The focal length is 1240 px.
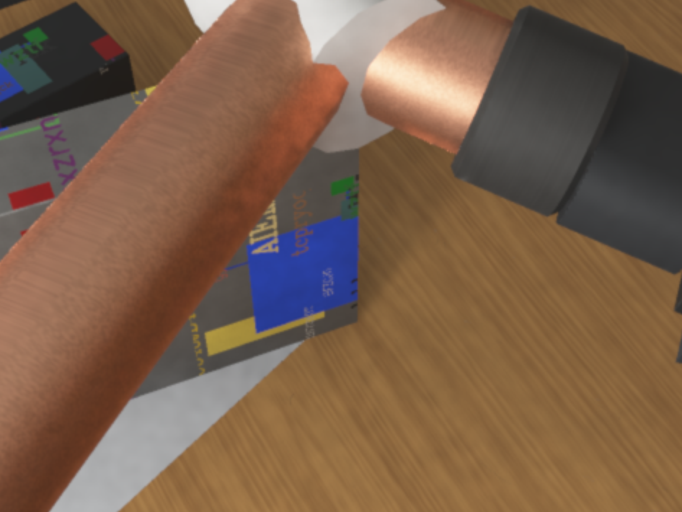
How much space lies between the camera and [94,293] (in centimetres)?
34.8

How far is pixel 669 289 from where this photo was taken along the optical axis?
0.784m

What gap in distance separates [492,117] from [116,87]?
1.427 ft

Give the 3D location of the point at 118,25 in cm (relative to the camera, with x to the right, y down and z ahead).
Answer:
(-16.7, -17.3, 93.1)

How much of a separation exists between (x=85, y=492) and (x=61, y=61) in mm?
279

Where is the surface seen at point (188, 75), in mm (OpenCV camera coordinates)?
(-50, -60, 409)

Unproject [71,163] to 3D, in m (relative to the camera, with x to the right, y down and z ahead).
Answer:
(-0.129, -0.044, 0.595)

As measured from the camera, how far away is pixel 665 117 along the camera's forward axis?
0.453 m

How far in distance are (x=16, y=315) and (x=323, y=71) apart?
147 mm

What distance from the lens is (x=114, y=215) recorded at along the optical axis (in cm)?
36.4

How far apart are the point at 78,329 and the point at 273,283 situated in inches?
14.28

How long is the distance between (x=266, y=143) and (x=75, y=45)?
44.3 cm

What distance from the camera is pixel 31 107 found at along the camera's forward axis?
0.780 meters

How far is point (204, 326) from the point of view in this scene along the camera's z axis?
0.709 m

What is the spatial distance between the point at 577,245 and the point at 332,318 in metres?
0.173

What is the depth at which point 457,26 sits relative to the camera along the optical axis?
447 millimetres

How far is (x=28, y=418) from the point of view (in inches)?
12.80

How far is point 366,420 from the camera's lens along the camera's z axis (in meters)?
0.729
